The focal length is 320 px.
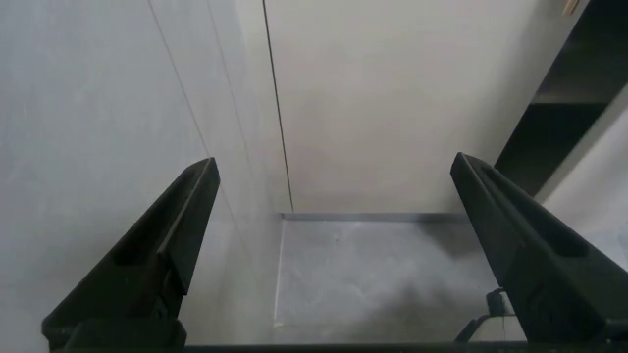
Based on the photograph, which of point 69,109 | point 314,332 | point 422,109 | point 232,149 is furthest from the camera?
point 314,332

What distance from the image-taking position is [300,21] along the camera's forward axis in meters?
0.387

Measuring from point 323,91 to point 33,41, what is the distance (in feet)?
1.202

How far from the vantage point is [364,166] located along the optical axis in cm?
59.7

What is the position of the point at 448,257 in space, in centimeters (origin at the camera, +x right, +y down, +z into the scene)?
(32.8, 18.5, 75.8)

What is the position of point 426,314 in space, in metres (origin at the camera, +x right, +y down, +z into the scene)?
(0.245, 0.288, 0.677)

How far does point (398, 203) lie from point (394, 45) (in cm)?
36.6

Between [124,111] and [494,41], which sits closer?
[124,111]

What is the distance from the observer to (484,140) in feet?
1.819

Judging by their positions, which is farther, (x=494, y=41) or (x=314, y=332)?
(x=314, y=332)

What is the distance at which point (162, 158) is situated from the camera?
0.735 feet

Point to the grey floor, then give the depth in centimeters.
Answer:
[373,265], 74.9 centimeters

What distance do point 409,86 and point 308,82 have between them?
0.148m

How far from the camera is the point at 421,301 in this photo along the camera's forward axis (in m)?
0.693

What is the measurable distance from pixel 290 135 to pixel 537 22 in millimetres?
370

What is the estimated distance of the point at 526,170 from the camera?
0.616 metres

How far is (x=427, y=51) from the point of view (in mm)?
422

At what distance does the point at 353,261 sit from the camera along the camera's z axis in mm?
754
